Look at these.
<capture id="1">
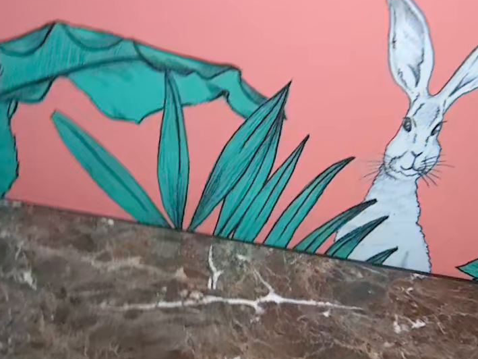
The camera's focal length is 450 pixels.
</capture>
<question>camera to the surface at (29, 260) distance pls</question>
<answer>0.464 meters</answer>
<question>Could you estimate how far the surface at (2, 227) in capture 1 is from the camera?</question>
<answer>0.499 meters</answer>
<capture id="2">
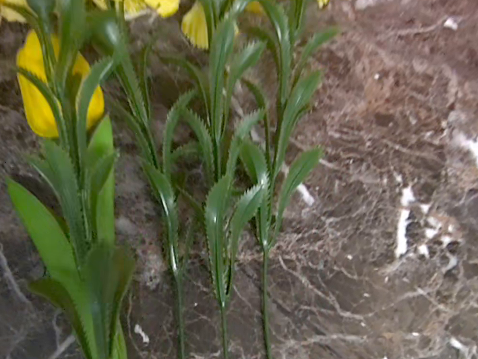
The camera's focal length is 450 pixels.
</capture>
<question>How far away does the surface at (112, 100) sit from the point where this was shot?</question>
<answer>0.238 meters</answer>
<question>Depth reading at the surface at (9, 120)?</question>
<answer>0.224 meters</answer>
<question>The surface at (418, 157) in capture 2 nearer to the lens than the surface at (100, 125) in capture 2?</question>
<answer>No</answer>
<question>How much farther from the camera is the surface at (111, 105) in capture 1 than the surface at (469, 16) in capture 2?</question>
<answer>0.209 meters</answer>
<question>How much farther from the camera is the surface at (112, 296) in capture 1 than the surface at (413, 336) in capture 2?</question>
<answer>0.210 meters</answer>
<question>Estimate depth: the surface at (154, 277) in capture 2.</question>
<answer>0.215 meters</answer>
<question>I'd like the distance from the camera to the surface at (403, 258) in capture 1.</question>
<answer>0.610 meters</answer>
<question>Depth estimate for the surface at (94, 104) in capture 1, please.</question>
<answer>0.523 meters</answer>
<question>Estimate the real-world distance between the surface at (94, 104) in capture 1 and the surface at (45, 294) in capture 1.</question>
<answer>0.206 meters</answer>
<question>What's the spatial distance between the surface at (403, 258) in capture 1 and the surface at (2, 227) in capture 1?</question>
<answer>0.501 meters</answer>
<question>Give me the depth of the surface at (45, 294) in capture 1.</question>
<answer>0.430 meters</answer>
